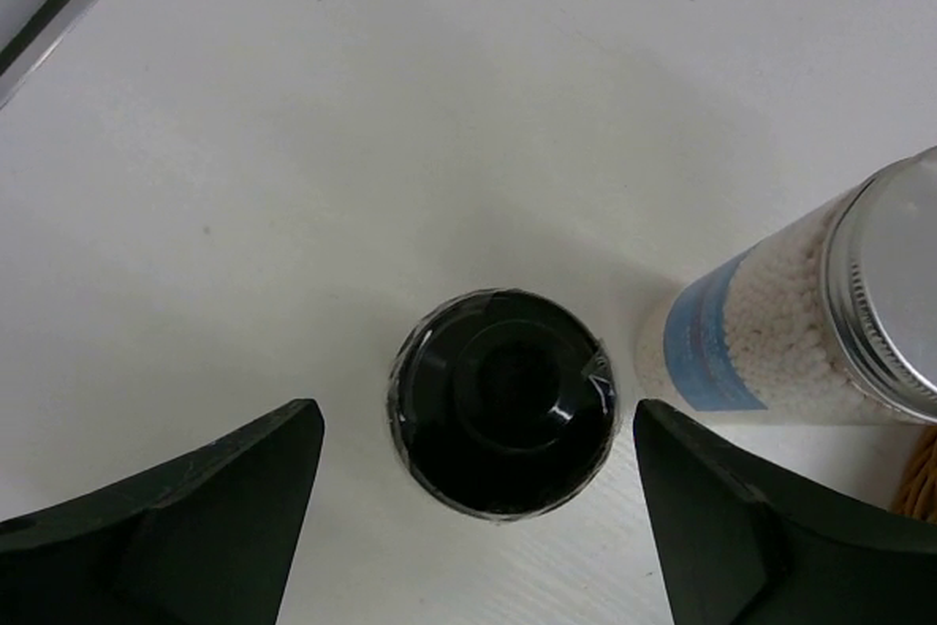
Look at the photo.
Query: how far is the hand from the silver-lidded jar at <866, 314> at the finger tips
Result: 8.7 centimetres.
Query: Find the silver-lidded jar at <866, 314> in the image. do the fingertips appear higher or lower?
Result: Lower.
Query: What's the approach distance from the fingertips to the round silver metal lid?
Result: 1.0 centimetres.
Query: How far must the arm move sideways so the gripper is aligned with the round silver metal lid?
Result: 9.0 centimetres to the right.
